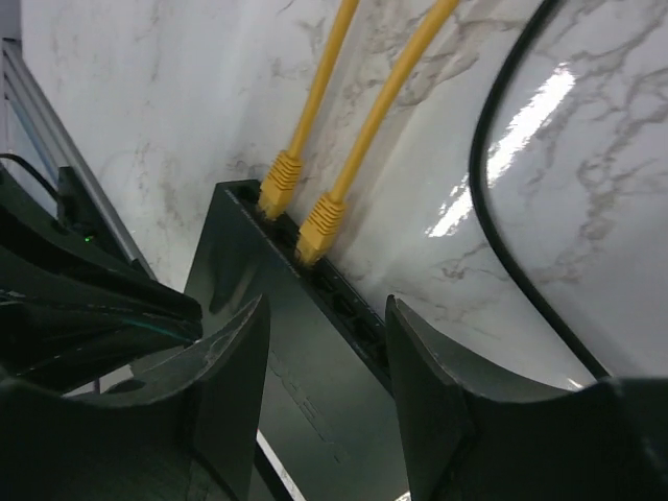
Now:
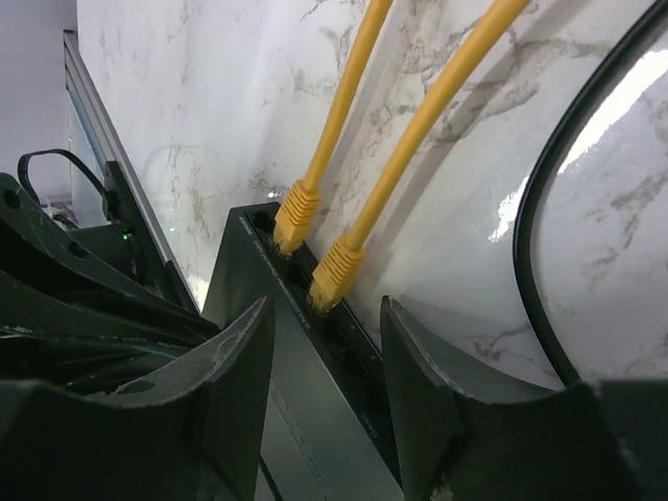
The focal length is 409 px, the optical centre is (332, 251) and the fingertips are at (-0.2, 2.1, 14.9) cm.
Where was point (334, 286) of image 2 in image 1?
[320, 237]
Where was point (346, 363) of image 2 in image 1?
[334, 305]
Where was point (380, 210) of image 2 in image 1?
[357, 167]
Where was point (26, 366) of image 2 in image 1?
[14, 340]
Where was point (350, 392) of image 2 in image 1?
[341, 327]
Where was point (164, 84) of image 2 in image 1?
[130, 83]
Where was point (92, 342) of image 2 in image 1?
[81, 311]
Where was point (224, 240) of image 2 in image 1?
[210, 214]
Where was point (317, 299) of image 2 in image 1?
[304, 253]
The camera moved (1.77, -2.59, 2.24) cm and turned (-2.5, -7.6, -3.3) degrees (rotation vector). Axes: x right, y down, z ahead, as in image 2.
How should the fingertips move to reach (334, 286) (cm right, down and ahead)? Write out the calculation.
Same point in image 1: (320, 237)
Lens distortion: small
With the camera's turn undone = (320, 237) rotated by (2.5, 7.6, 3.3) degrees = (376, 220)
Disparity in y = 220 - 286 = -66 px
Pixels from centre = 220 - 251 = -31 px
Depth = (focal length * move down - pixels from centre * move ahead) / disparity = (409 * (-2.59) - (-31) * 2.24) / (-66) = (-1059.31 - (-69.44)) / (-66) = -989.87 / (-66) = 15.0 cm
Right of the camera = (x - centre x) * depth / focal length = (334 - 332) * 15.0 / 409 = 0.1 cm
Down from the camera = (y - centre y) * depth / focal length = (286 - 251) * 15.0 / 409 = 1.3 cm
Offset = (right, down, depth) - fingertips = (0.1, 1.3, 15.0) - (-0.2, 2.1, 14.9) = (0.3, -0.8, 0.1) cm
Would closing now pinch that exact spot? maybe
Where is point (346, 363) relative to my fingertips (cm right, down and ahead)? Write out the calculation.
Same point in image 1: (334, 305)
Lens distortion: small
With the camera's turn undone = (334, 305) rotated by (2.5, 7.6, 3.3) degrees = (386, 289)
Disparity in y = 289 - 363 = -74 px
Pixels from centre = 289 - 251 = 38 px
Depth = (focal length * move down - pixels from centre * move ahead) / disparity = (409 * (-2.59) - 38 * 2.24) / (-74) = (-1059.31 - 85.12) / (-74) = -1144.43 / (-74) = 15.5 cm
Right of the camera = (x - centre x) * depth / focal length = (346 - 332) * 15.5 / 409 = 0.5 cm
Down from the camera = (y - centre y) * depth / focal length = (363 - 251) * 15.5 / 409 = 4.2 cm
Offset = (right, down, depth) - fingertips = (0.5, 4.2, 15.5) - (-0.2, 2.1, 14.9) = (0.7, 2.1, 0.6) cm
Would closing now pinch that exact spot? no
